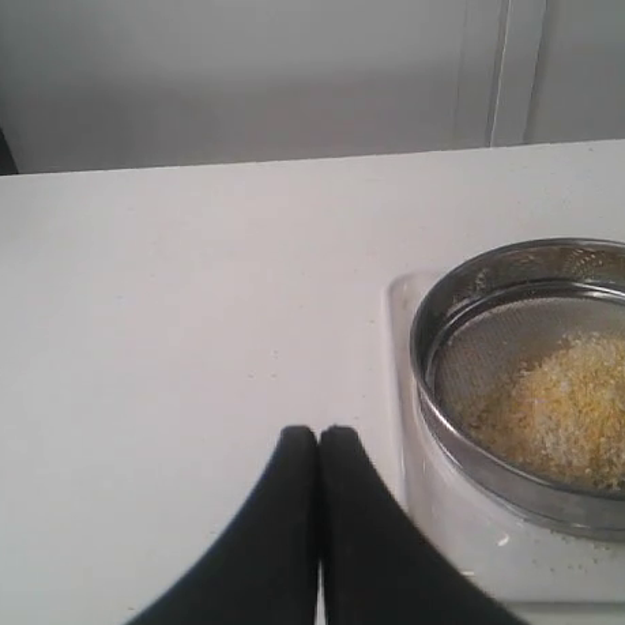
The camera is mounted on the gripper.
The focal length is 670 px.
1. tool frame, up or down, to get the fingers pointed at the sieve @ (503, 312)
down
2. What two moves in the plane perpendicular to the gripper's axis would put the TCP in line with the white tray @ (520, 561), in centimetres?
right: 11.0 cm / down: 18.5 cm
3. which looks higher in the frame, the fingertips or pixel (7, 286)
pixel (7, 286)
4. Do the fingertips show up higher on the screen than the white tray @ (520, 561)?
yes
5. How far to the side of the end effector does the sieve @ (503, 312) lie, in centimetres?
right: 14.2 cm
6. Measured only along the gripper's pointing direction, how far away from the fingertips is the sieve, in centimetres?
35.9 cm
